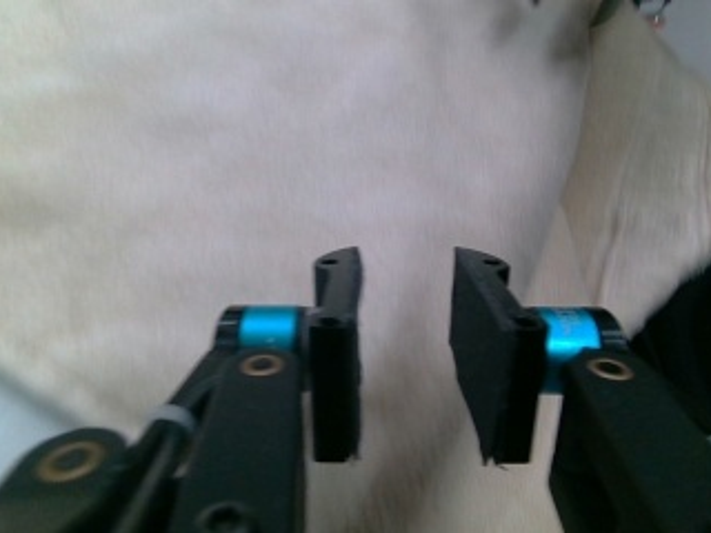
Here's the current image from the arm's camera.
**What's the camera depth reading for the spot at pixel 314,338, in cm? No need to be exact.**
7cm

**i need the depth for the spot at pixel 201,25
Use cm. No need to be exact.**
20cm

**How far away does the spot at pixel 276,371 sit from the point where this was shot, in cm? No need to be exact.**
7cm

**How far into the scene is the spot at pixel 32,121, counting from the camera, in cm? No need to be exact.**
16cm

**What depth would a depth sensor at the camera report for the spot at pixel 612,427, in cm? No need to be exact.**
6cm

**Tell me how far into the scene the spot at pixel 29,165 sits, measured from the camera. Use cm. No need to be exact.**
15cm

